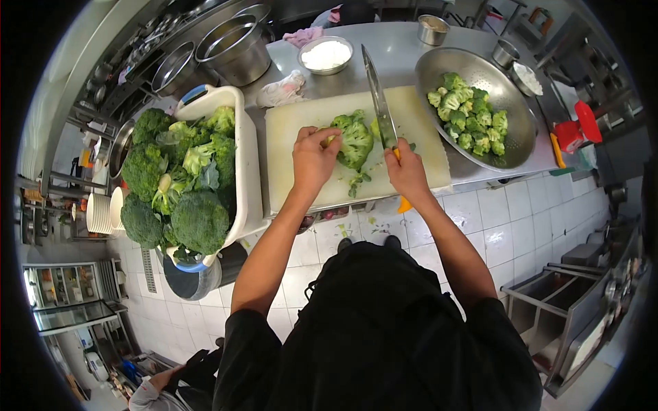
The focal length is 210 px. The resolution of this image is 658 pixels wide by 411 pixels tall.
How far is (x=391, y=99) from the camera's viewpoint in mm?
493

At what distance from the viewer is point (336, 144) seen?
37.5 cm

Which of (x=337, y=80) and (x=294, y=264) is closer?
(x=337, y=80)

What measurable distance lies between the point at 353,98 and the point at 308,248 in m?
1.051

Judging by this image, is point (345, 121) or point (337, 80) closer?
point (345, 121)

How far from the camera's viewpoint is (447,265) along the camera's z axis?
33.7cm

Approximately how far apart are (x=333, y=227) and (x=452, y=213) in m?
0.836

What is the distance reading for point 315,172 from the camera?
13.51 inches

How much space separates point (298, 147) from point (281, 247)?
0.171 m

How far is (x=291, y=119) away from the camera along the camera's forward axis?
53.3 cm

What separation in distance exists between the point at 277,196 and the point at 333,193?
14.2cm

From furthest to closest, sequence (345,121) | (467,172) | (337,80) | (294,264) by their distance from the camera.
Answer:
1. (294,264)
2. (337,80)
3. (467,172)
4. (345,121)

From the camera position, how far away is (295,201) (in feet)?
1.124

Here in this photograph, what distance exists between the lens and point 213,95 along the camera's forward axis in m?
0.431

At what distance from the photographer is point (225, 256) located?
1.129 metres

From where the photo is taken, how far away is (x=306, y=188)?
0.342 meters

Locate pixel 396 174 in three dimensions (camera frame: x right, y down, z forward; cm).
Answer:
(12.4, -5.7, 37.2)

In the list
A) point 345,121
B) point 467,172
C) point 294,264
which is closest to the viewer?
point 345,121

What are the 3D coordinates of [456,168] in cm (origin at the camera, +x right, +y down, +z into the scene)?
(35.9, -10.7, 51.2)

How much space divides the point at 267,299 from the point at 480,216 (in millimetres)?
1551

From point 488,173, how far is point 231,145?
2.261ft

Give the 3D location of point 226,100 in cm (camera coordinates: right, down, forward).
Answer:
(-26.8, -27.1, 45.0)
